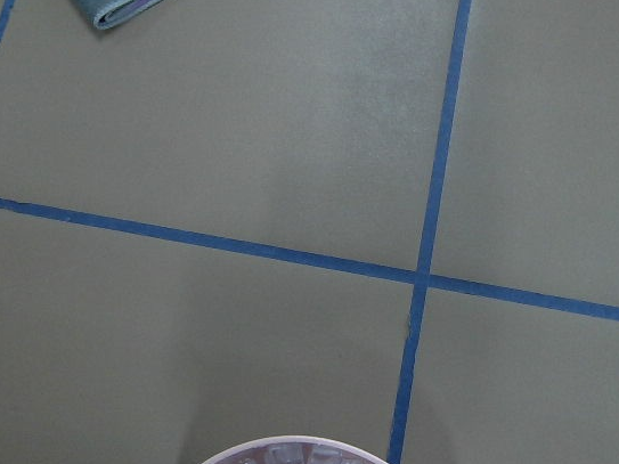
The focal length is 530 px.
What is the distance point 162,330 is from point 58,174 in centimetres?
15.9

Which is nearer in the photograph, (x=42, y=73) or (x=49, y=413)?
(x=49, y=413)

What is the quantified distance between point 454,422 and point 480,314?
0.267ft

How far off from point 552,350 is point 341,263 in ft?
0.550

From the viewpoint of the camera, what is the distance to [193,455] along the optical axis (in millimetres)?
391

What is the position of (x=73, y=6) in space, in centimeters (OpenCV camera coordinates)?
(-21.1, -20.2, 46.9)

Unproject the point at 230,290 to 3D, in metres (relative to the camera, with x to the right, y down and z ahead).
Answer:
(-0.062, 0.046, 0.413)

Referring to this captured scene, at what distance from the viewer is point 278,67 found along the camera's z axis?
44.5cm

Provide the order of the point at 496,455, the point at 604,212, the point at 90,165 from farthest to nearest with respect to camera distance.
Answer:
the point at 90,165 > the point at 604,212 > the point at 496,455

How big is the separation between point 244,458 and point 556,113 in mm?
350

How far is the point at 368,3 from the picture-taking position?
1.478 feet

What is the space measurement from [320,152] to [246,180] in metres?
0.065

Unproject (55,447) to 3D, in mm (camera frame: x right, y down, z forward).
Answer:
(-192, 163, 398)

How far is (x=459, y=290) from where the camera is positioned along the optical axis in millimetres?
402

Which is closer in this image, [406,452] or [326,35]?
[406,452]

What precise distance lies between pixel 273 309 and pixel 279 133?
0.143 m

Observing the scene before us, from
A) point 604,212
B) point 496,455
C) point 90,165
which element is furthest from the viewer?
point 90,165

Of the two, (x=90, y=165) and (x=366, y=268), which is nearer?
(x=366, y=268)

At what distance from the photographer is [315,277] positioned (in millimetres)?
410

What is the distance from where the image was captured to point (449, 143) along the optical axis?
0.424 metres

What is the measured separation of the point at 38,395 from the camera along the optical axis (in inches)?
16.00

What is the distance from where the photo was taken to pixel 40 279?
423 millimetres

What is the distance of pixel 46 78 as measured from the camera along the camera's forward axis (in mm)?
457
